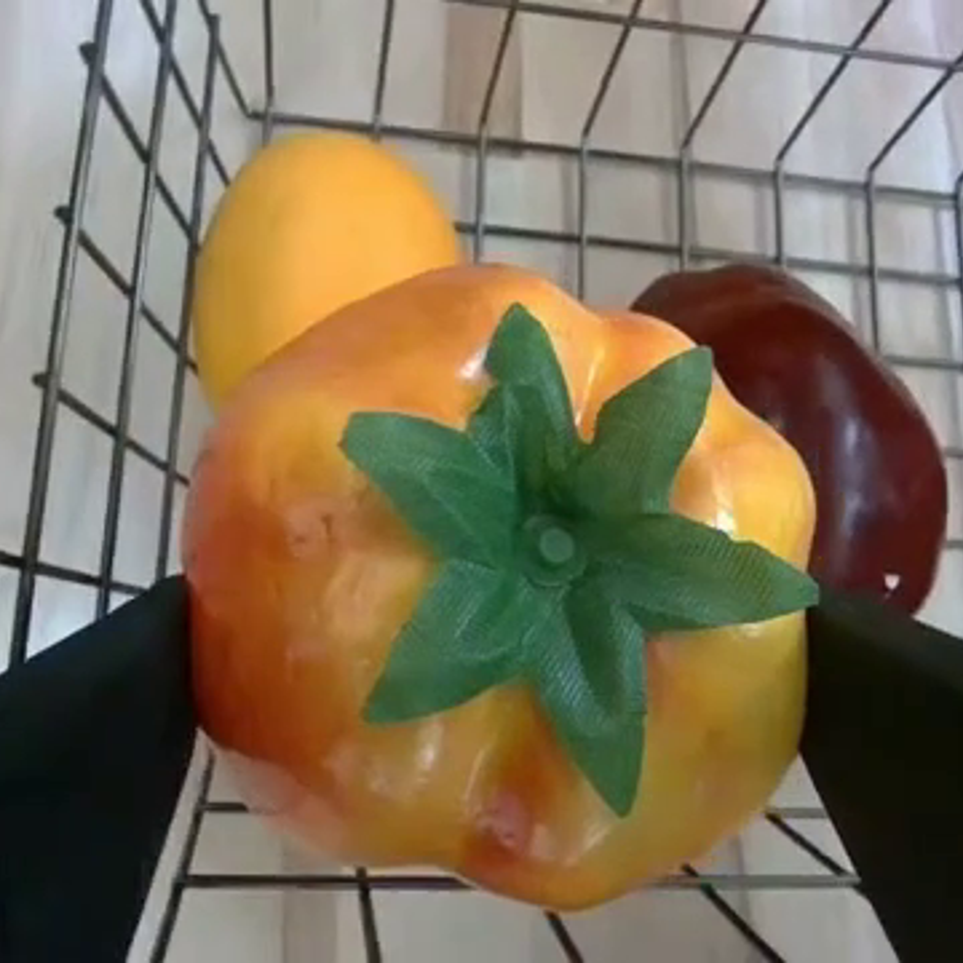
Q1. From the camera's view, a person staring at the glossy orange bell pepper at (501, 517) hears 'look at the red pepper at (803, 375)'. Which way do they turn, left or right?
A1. right

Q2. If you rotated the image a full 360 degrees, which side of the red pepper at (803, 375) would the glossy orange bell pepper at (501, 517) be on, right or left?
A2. left

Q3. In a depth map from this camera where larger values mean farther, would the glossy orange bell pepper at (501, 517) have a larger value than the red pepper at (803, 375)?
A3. no

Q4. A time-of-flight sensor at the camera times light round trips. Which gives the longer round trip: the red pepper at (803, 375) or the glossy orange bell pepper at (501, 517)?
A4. the red pepper

